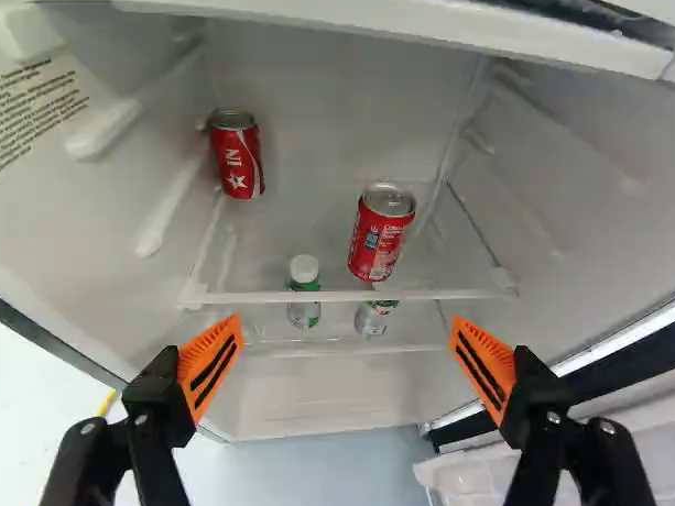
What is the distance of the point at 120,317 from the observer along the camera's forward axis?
19.2cm

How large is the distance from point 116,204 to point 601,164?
15.57 inches

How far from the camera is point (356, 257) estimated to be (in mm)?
296

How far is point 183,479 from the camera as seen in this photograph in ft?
1.50

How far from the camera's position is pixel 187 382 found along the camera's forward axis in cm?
11.9

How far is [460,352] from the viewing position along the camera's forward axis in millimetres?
160

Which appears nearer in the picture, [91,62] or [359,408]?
[91,62]

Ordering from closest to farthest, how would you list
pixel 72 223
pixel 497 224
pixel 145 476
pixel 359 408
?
pixel 145 476 < pixel 72 223 < pixel 497 224 < pixel 359 408

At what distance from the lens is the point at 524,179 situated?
31.3 centimetres

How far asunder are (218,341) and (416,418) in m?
0.56

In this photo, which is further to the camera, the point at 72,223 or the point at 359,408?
the point at 359,408

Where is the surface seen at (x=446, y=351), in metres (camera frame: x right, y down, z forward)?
(0.206, 0.186, 0.476)

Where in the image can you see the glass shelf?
[347,297]

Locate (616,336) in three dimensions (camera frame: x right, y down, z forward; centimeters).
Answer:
(25.3, 7.5, 21.9)

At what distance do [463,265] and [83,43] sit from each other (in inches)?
18.38

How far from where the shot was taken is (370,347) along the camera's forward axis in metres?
0.44

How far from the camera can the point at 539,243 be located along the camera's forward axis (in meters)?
0.29

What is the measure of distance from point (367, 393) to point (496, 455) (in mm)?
327
